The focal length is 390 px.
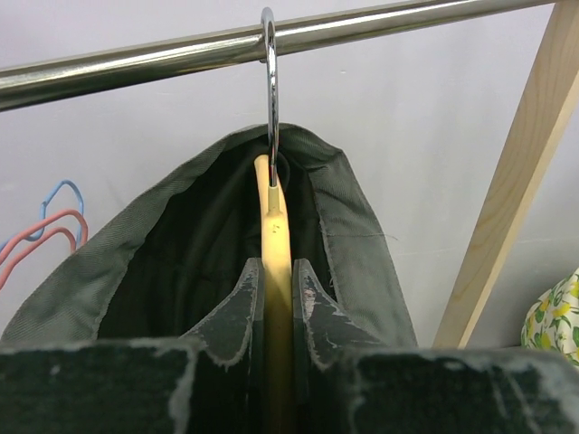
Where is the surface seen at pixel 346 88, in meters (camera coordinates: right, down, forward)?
(0.049, -0.112, 0.339)

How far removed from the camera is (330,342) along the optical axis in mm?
74

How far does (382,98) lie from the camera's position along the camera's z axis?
34.9cm

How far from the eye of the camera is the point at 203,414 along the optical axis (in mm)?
30

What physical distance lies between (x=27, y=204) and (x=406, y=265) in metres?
0.419

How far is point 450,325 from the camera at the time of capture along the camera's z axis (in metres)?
0.329

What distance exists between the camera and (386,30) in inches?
5.09

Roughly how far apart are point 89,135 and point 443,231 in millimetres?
385

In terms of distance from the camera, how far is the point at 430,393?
1.22 inches

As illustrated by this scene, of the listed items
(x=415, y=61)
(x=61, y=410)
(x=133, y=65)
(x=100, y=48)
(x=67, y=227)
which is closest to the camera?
(x=61, y=410)

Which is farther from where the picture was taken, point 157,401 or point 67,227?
point 67,227

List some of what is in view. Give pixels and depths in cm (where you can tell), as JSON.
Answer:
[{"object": "steel rail", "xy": [79, 76], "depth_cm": 9.7}, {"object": "grey-green skirt", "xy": [355, 254]}, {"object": "wooden hanger", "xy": [275, 218]}]

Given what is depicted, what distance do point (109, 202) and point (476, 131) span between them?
363mm

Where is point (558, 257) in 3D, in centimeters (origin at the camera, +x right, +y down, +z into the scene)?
(35.6, 5.3, 51.4)

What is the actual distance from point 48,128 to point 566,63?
36.2 centimetres

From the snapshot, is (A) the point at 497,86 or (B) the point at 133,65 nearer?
(B) the point at 133,65

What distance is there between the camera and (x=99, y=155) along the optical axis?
1.137ft

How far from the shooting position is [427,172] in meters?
0.403
